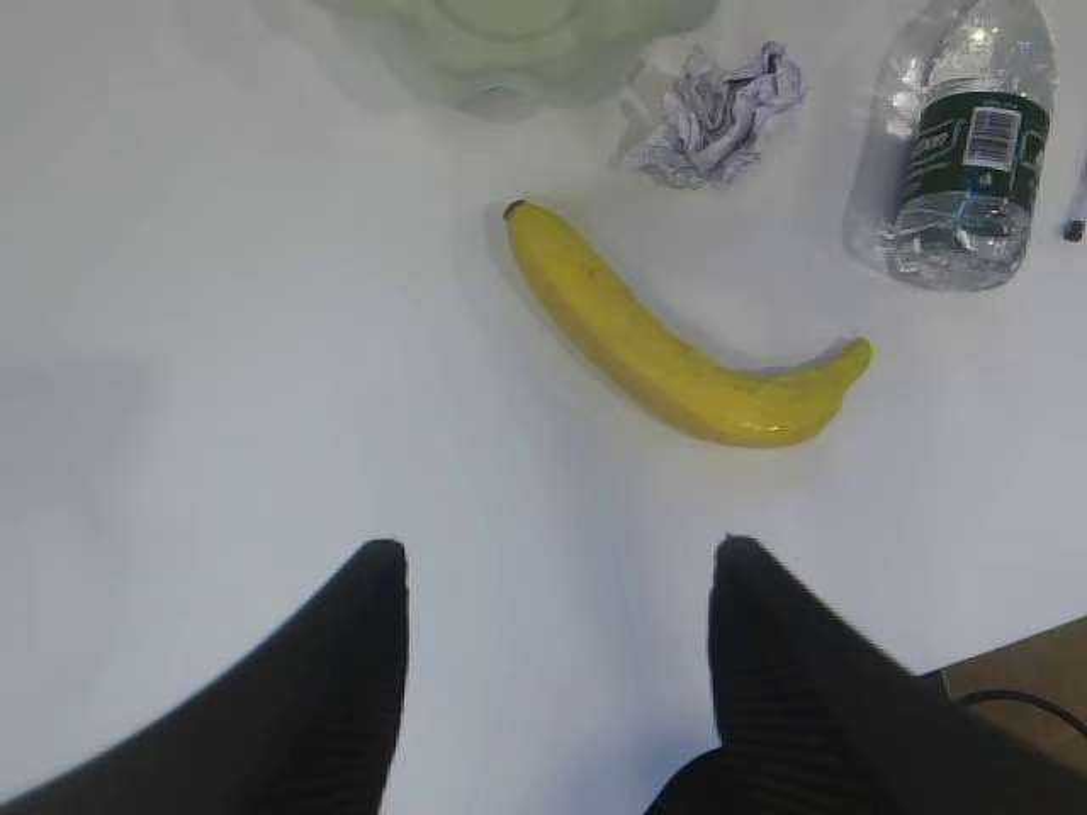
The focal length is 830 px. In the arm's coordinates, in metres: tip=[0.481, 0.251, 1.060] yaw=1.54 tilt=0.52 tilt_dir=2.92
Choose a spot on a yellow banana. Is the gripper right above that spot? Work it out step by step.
Yellow banana: pixel (671, 337)
Where the gripper would land: (486, 530)
Offset right in the image ≈ 0.084 m
Offset up in the image ≈ 0.092 m
Image right, in the arm's axes = (cos(yaw), sin(yaw)) = (cos(1.54), sin(1.54)) = (0.031, 1.000)
Image up, in the arm's axes = (-sin(yaw), cos(yaw)) = (-1.000, 0.031)
Move = offset right · image right + offset up · image up = 0.084 · (0.031, 1.000) + 0.092 · (-1.000, 0.031) = (-0.089, 0.087) m
New position = tip + move = (0.481, 0.251) + (-0.089, 0.087) = (0.392, 0.338) m
Length of the move = √((-0.089)² + 0.087²) = 0.124 m
Lined up (within 0.02 m)? 0.124 ≥ 0.02, so no
